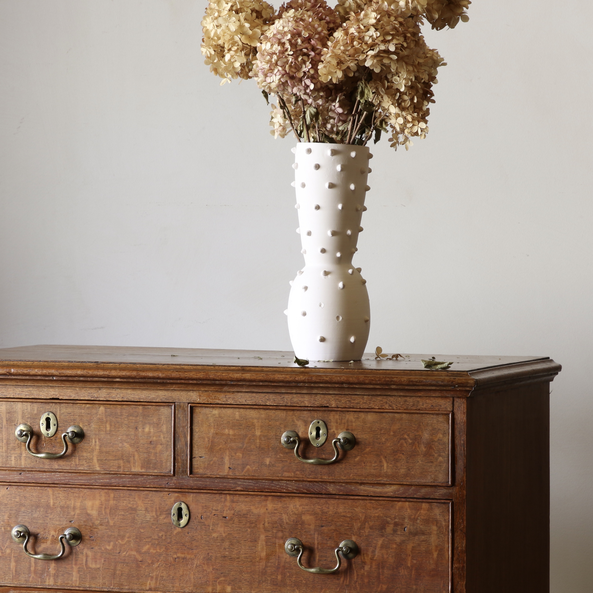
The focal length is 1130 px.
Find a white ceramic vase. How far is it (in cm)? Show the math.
Pixel: (329, 252)
Edge pixels: (327, 359), (331, 144)
Size in pixels = √((331 - 327)² + (359 - 144)²) = 215 px
Physical size ≈ 33.8 cm
Depth = focal length × physical size / size in pixels = 1130 × 33.8 / 215 = 177.6 cm
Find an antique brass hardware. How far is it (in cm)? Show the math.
Pixel: (341, 550)
Edge pixels: (284, 551), (356, 555)
Size in pixels = √((356 - 284)² + (555 - 551)²) = 72 px
Physical size ≈ 10.5 cm
Depth = focal length × physical size / size in pixels = 1130 × 10.5 / 72 = 164.8 cm
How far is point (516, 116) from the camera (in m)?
2.30
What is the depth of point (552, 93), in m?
2.29
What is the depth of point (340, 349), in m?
1.77
